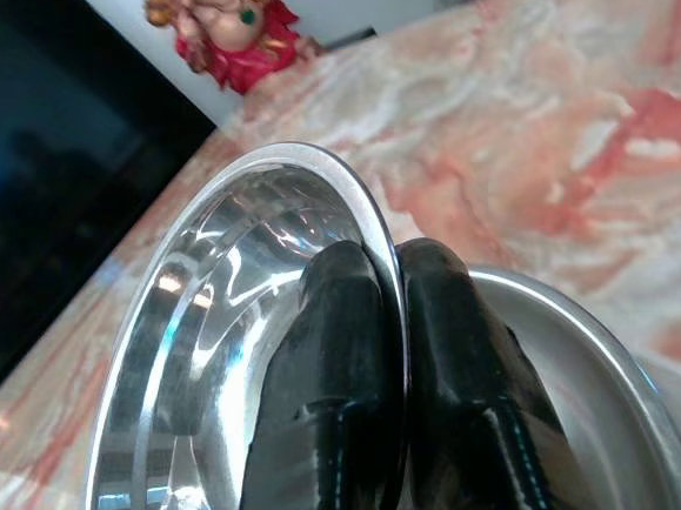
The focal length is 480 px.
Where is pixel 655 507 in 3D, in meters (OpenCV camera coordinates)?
(0.078, 0.063, 0.119)

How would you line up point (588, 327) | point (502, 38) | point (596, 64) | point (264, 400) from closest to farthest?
point (264, 400) → point (588, 327) → point (596, 64) → point (502, 38)

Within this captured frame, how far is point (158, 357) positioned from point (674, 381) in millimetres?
189

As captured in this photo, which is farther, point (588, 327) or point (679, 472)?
point (588, 327)

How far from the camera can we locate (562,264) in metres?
0.220

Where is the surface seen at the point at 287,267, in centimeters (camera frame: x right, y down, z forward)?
(-1.9, 0.5, 17.4)

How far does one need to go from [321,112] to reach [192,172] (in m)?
0.345

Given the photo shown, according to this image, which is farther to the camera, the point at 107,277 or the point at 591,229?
the point at 107,277

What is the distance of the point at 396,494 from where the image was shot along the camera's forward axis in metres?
0.068

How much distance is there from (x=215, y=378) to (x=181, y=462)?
0.032m

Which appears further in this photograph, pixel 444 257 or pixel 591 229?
pixel 591 229

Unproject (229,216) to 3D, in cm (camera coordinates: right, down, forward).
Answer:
(-4.1, -1.4, 17.5)

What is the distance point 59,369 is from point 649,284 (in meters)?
0.698

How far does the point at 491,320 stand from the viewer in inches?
2.68

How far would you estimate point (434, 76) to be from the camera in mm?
421

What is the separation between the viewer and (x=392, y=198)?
1.139 ft

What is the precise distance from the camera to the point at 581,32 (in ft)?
1.052

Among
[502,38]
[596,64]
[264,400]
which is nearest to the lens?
[264,400]

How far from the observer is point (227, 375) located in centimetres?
18.4

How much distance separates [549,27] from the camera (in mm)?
351

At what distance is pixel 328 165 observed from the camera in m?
0.110

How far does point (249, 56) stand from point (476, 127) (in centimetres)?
107.0
